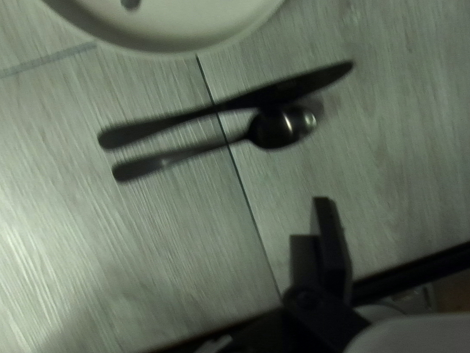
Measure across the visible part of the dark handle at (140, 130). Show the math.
Actual span ≈ 10.8 cm
Endpoints: (98, 141), (214, 112)
Span in the image = √((214 - 98)² + (141 - 112)²) = 120 px
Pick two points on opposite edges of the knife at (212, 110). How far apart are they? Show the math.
Actual span ≈ 23.4 cm
Endpoints: (99, 143), (346, 73)
Span in the image = √((346 - 99)² + (143 - 73)²) = 257 px
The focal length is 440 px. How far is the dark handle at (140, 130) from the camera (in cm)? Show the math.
Distance = focal length · actual span / span in the image = 440 · 10.8 / 120 = 39.6 cm
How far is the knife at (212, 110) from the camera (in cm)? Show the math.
Distance = focal length · actual span / span in the image = 440 · 23.4 / 257 = 40.1 cm
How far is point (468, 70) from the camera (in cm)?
42.5
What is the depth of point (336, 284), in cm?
11.2
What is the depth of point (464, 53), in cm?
41.9
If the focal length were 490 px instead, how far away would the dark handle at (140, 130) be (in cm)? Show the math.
Distance = focal length · actual span / span in the image = 490 · 10.8 / 120 = 44.1 cm
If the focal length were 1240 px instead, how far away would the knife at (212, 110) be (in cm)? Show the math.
Distance = focal length · actual span / span in the image = 1240 · 23.4 / 257 = 112.9 cm
